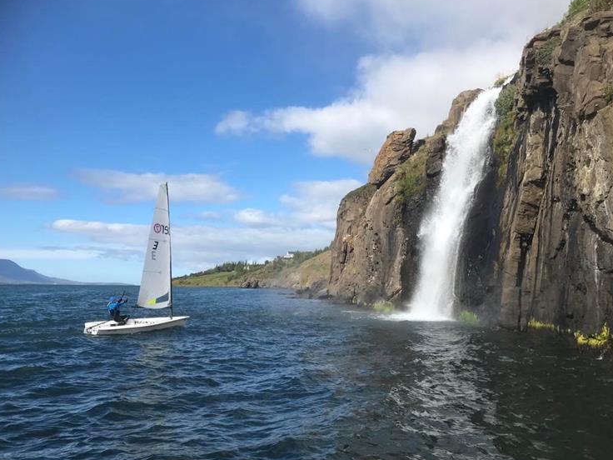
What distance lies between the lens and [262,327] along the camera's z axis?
42754 millimetres

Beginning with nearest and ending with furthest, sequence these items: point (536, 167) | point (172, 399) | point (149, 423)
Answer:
point (149, 423) < point (172, 399) < point (536, 167)

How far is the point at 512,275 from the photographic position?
112 ft

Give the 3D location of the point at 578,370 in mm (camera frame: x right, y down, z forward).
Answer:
(12706, 6552, 20897)

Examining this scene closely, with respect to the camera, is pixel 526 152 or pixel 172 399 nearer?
pixel 172 399

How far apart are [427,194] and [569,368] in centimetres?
3627

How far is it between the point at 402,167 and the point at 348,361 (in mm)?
50178

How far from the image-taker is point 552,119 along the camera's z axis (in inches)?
1288

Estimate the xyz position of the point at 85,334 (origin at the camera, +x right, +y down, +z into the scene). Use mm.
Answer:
(-16981, 8027, 34932)

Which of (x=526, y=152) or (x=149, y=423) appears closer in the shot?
(x=149, y=423)

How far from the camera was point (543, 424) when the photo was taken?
14.4m

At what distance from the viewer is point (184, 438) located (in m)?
14.1

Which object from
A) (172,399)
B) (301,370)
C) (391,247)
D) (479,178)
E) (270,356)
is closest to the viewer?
(172,399)

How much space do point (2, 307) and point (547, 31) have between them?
7322cm

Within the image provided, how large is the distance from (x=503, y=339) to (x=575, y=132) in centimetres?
1433

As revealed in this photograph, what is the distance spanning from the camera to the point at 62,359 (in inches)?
1020

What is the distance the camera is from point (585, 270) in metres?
25.7

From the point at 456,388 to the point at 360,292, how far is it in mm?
52966

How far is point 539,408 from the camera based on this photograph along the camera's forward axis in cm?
1591

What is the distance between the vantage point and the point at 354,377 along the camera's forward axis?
834 inches

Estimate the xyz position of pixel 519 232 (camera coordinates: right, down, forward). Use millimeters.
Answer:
(16174, 155, 33920)

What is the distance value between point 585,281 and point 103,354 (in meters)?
28.8
